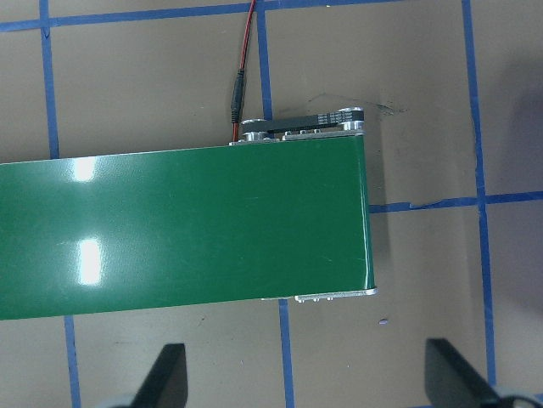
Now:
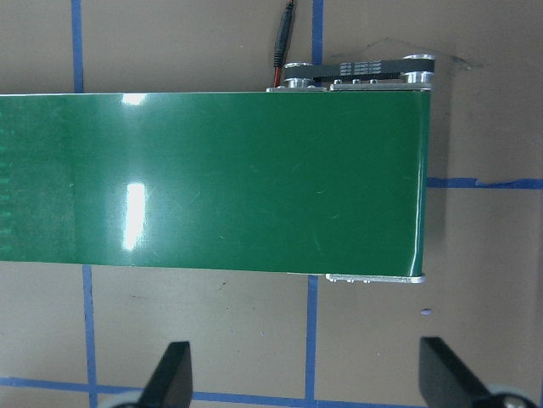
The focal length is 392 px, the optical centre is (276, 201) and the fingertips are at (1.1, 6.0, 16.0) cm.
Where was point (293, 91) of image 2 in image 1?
[251, 143]
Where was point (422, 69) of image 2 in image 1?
[354, 118]
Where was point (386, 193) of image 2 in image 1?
[337, 221]
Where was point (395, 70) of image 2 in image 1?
[333, 121]
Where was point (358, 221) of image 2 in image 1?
[316, 247]
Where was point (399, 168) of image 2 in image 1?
[345, 200]
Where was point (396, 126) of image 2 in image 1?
[339, 165]
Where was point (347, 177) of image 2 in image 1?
[303, 211]
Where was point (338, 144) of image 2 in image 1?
[293, 184]
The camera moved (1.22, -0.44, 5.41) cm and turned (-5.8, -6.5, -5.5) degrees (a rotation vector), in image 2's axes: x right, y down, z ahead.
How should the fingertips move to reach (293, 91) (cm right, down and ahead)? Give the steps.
In image 1: (251, 143)
Lens distortion: small
With the camera's turn undone = (251, 143) rotated by (5.8, 6.5, 5.5) degrees = (303, 102)
Parallax in y = 102 - 91 = 11 px
Pixels from centre = 102 - 201 = -99 px
Depth = (focal length * move down - pixels from centre * move ahead) / parallax = (392 * (-0.44) - (-99) * 5.41) / 11 = (-172.48 - (-535.59)) / 11 = 363.11 / 11 = 33.0 cm
Right of the camera = (x - centre x) * depth / focal length = (293 - 276) * 33.0 / 392 = 1.4 cm
Down from the camera = (y - centre y) * depth / focal length = (91 - 201) * 33.0 / 392 = -9.3 cm
Offset = (right, down, depth) - fingertips = (1.4, -9.3, 33.0) - (1.1, 6.0, 16.0) = (0.3, -15.3, 17.0) cm
Between the fingers? no
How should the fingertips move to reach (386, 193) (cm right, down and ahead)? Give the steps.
In image 1: (337, 221)
Lens distortion: small
With the camera's turn undone = (337, 221) rotated by (5.8, 6.5, 5.5) degrees = (383, 189)
Parallax in y = 189 - 193 = -4 px, too small to triangulate
Depth: about 32.3 cm
Right of the camera = (x - centre x) * depth / focal length = (386 - 276) * 32.3 / 392 = 9.1 cm
Down from the camera = (y - centre y) * depth / focal length = (193 - 201) * 32.3 / 392 = -0.7 cm
Offset = (right, down, depth) - fingertips = (9.1, -0.7, 32.3) - (1.1, 6.0, 16.0) = (8.0, -6.7, 16.3) cm
Between the fingers? no
